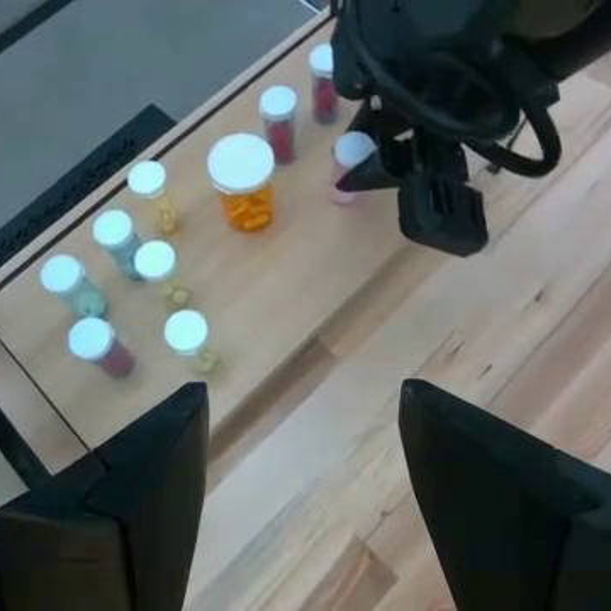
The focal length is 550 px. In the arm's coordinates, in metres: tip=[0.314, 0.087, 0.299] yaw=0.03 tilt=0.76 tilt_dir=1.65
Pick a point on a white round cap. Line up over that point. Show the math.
White round cap: pixel (90, 338)
Spot straight below the gripper: (291, 509)
Error right in the image ~ -0.121 m
Error up in the image ~ 0.093 m
Image right, in the arm's axes = (cos(yaw), sin(yaw)) = (cos(0.03), sin(0.03)) = (1.000, 0.030)
Image up, in the arm's axes = (-sin(yaw), cos(yaw)) = (-0.030, 1.000)
Move = error right * image right + error up * image up = -0.121 * (1.000, 0.030) + 0.093 * (-0.030, 1.000) = (-0.124, 0.089) m
Target = tip + move = (0.314, 0.087) + (-0.124, 0.089) = (0.190, 0.176) m
Distance to move = sqrt((-0.124)**2 + 0.089**2) = 0.153 m
Already lined up (within 0.02 m)? 0.153 >= 0.02, so no
